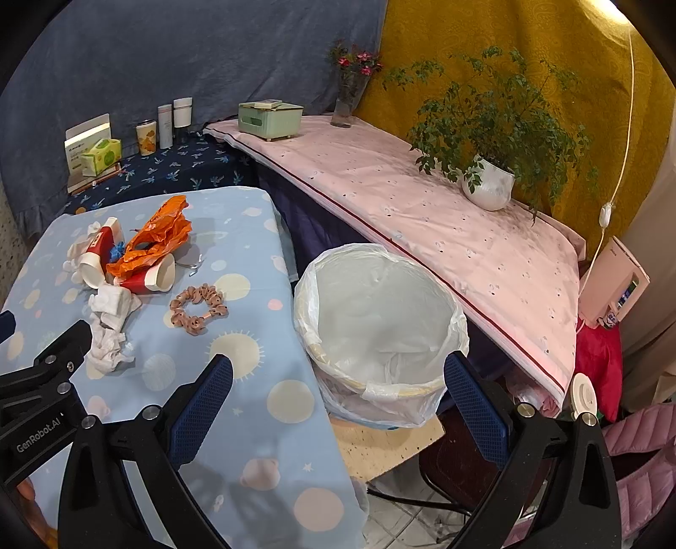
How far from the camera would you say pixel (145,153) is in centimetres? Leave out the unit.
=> 72.4
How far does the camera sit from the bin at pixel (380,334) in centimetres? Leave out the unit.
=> 53.2
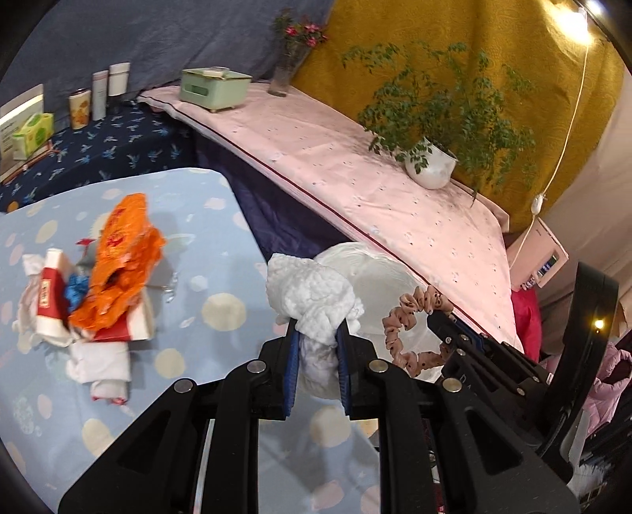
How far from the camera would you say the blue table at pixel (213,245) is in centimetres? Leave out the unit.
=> 32.8
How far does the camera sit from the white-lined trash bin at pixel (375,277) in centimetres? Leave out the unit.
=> 44.0
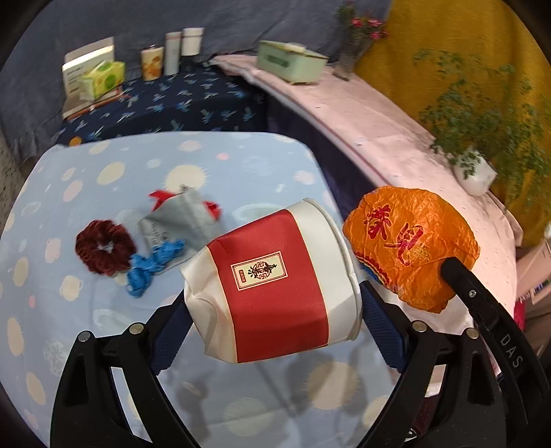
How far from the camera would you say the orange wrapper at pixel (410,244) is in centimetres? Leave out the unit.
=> 14.8
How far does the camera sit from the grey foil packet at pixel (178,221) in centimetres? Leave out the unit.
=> 22.2
